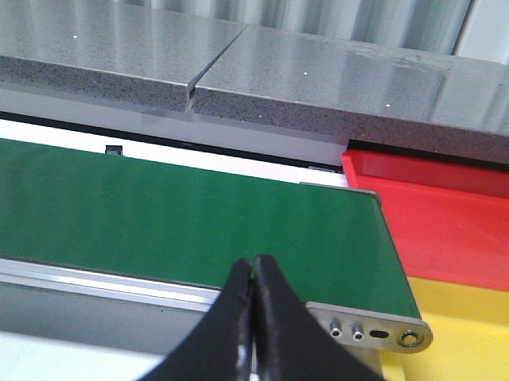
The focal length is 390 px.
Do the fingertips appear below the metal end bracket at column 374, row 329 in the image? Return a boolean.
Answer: False.
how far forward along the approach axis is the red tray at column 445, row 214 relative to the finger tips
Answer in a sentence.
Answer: To be level with the red tray at column 445, row 214, the gripper must still advance 35.0 centimeters.
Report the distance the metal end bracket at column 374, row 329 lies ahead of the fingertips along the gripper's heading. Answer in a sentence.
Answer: The approach depth from the fingertips to the metal end bracket at column 374, row 329 is about 9.9 centimeters.
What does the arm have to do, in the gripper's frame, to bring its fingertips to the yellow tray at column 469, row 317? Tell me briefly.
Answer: It's 18.2 centimeters right, 15.8 centimeters down and 17.9 centimeters forward.
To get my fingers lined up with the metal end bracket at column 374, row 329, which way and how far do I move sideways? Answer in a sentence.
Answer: The arm's lateral step to align the jaws with the metal end bracket at column 374, row 329 is 7.2 centimeters right.
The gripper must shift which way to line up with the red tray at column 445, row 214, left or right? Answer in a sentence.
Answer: Compared with the jaws, the red tray at column 445, row 214 is off to the right.
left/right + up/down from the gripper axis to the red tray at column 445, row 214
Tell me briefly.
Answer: Move the gripper 23.5 centimeters right and 14.1 centimeters down.
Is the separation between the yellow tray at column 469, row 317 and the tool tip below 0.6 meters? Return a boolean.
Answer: true
